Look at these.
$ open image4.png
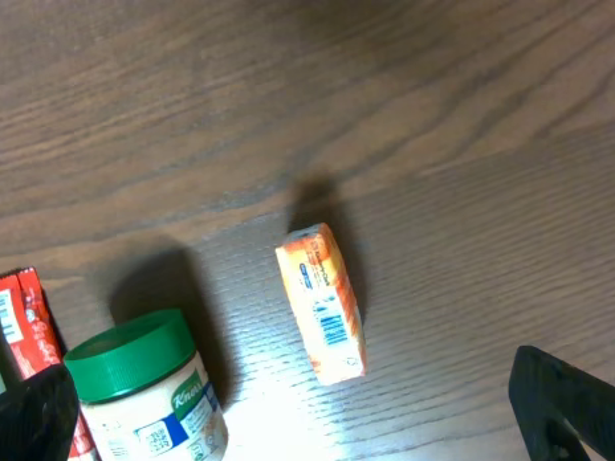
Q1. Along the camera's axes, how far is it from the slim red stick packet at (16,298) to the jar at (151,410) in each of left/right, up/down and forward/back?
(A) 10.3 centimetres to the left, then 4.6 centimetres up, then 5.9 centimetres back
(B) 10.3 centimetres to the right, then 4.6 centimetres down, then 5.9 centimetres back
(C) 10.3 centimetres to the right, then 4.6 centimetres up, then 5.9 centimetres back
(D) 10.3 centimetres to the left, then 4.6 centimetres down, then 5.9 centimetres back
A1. B

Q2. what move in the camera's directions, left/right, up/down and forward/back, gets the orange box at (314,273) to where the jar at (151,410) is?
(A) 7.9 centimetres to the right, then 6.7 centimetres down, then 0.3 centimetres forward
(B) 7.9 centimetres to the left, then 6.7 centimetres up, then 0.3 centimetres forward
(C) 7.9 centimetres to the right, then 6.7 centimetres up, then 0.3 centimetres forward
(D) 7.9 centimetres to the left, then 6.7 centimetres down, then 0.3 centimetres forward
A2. D

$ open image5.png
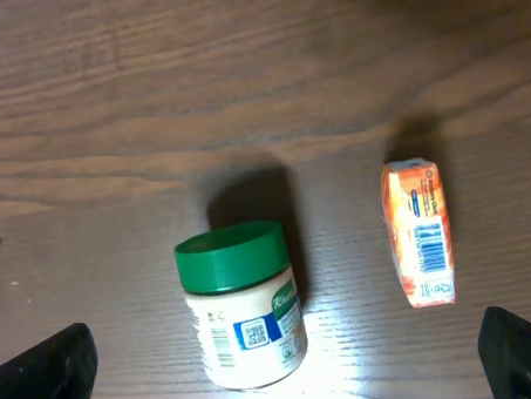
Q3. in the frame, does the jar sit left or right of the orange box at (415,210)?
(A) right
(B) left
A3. B

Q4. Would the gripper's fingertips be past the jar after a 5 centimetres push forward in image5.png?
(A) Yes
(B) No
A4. B

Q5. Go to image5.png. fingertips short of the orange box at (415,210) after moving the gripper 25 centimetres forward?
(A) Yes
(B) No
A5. B

